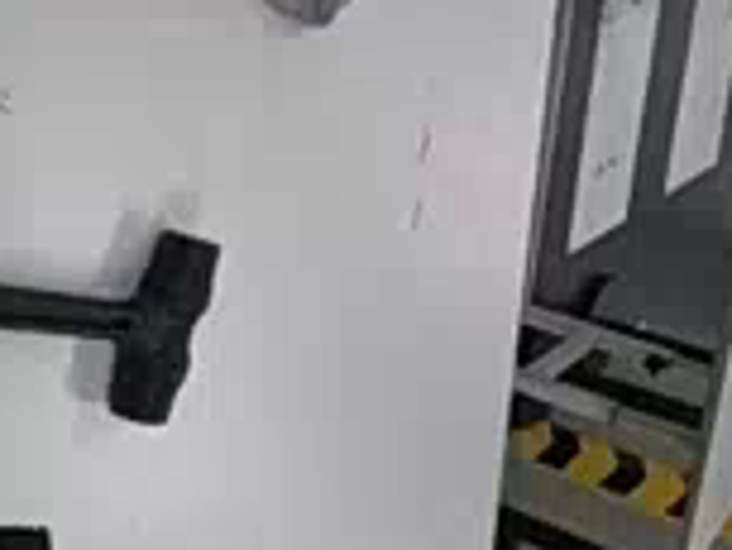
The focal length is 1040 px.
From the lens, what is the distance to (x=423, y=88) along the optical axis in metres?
0.515

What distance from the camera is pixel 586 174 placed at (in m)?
2.710

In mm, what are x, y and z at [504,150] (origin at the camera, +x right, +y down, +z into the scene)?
(82, -74, 606)

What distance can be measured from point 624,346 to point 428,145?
4.711 ft

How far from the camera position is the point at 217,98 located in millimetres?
398

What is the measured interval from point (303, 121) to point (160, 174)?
0.268 feet

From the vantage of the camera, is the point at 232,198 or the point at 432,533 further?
the point at 432,533

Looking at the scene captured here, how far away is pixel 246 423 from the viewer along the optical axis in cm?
47.4

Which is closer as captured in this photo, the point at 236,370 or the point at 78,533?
the point at 78,533

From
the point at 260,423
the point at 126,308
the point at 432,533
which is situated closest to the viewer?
the point at 126,308

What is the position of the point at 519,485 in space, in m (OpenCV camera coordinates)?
(0.419, 0.570, 2.826)

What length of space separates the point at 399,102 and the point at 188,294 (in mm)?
172

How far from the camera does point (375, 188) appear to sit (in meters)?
0.506

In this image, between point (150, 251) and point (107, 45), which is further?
point (150, 251)

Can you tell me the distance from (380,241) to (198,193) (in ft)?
0.457

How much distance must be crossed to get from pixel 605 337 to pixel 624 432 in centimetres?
94.9

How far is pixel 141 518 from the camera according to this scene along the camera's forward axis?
431 mm

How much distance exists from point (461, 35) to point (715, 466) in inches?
41.76

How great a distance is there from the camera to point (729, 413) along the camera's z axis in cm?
140.4

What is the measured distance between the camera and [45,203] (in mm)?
345

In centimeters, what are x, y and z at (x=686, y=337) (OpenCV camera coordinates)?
(123.6, 23.9, 393.8)

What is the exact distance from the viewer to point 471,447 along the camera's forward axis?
2.249 feet

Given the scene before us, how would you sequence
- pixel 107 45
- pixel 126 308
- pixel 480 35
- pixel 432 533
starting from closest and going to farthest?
pixel 107 45 < pixel 126 308 < pixel 480 35 < pixel 432 533
